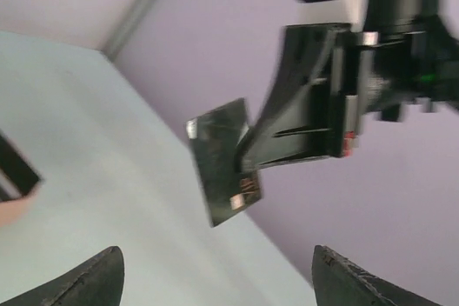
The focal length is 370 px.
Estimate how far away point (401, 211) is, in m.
0.725
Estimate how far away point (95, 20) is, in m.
0.719
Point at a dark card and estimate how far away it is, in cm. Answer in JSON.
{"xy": [217, 129], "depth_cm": 25.8}
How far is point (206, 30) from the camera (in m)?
0.756
